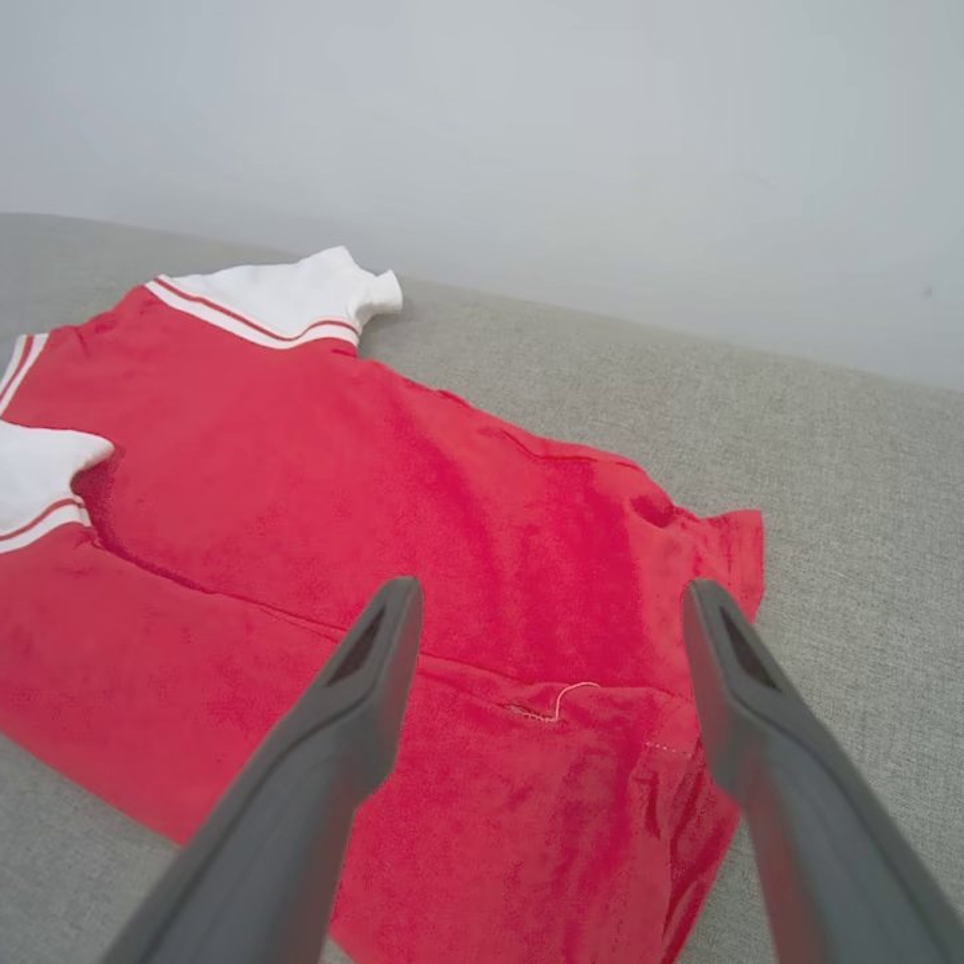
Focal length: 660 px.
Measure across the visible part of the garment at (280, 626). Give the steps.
Real span ≈ 21.0 cm
Edge pixels: (163, 834), (418, 383)
Span in pixels = sqrt((418 - 163)^2 + (834 - 383)^2) = 518 px
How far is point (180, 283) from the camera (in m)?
0.397
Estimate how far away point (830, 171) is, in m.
0.461
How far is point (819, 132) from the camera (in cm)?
44.5
